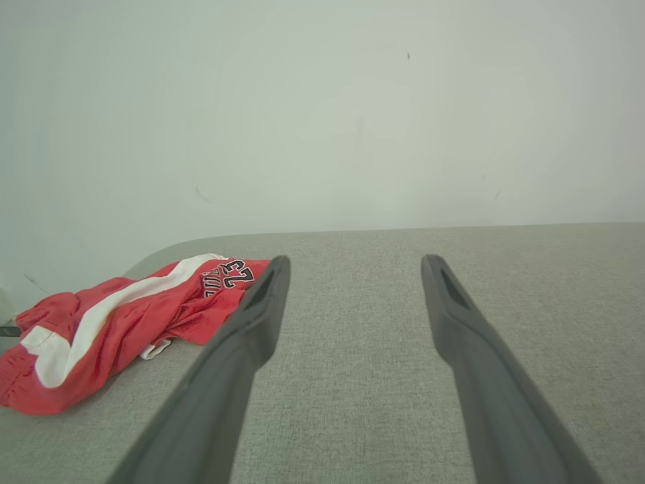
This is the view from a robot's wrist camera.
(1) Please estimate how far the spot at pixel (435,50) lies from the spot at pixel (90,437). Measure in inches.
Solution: 25.4
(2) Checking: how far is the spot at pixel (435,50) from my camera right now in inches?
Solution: 20.7
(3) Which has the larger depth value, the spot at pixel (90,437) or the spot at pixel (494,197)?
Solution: spot at pixel (494,197)
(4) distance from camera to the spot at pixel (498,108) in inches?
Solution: 21.6
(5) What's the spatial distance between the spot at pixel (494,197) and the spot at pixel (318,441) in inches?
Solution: 22.6
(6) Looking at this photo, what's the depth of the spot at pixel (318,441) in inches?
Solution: 8.0
